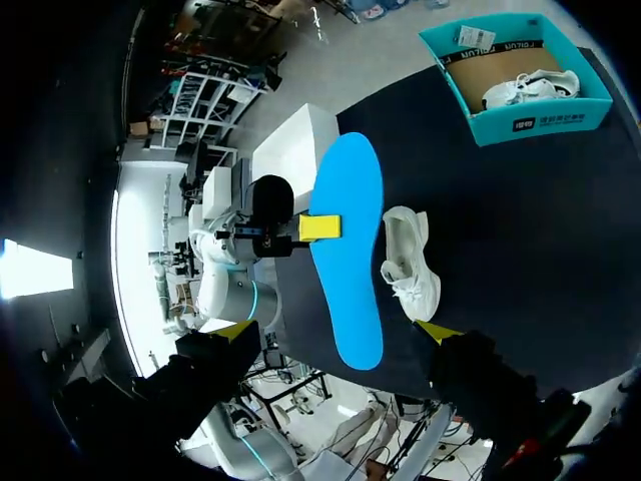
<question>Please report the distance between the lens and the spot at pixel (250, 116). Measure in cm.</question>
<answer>Close to 286.5cm.</answer>
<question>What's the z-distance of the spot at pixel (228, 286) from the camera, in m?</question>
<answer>Maybe 0.329m.</answer>
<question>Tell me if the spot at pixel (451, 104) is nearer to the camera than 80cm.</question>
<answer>Yes</answer>
